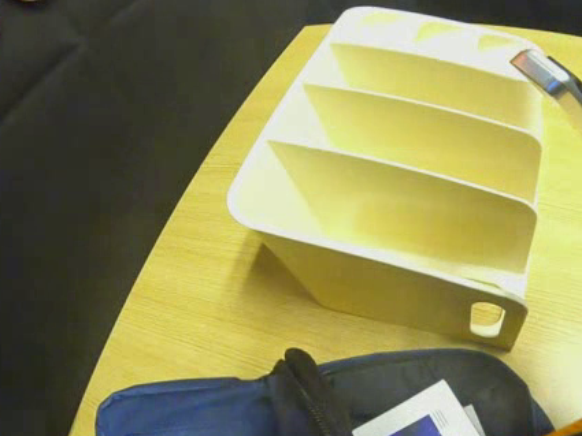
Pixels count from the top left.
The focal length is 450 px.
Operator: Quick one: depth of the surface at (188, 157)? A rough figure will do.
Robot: 58 centimeters
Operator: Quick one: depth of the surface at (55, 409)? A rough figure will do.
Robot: 41 centimeters
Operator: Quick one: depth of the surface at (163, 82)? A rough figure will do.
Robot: 49 centimeters
